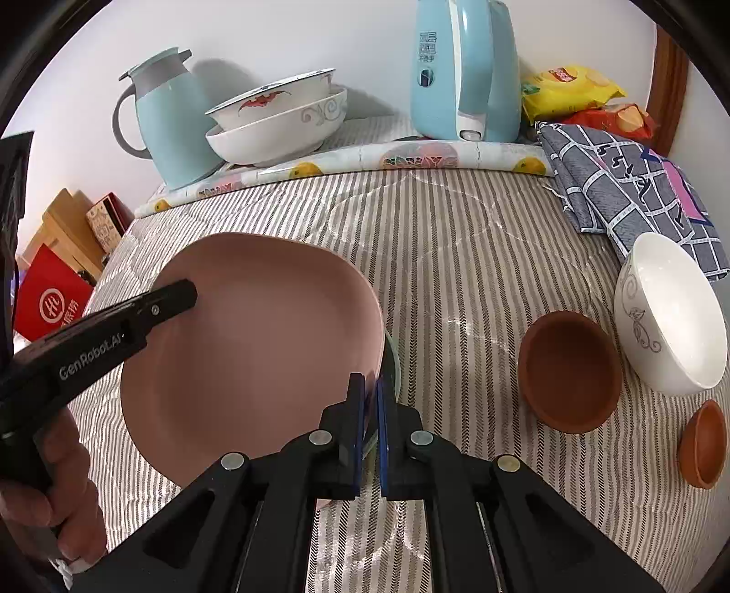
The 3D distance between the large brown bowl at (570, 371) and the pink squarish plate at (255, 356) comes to 8 inches.
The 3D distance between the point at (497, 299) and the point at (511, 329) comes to 1 inch.
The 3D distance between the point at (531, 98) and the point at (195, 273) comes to 16 inches.
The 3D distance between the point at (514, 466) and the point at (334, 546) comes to 5 inches.
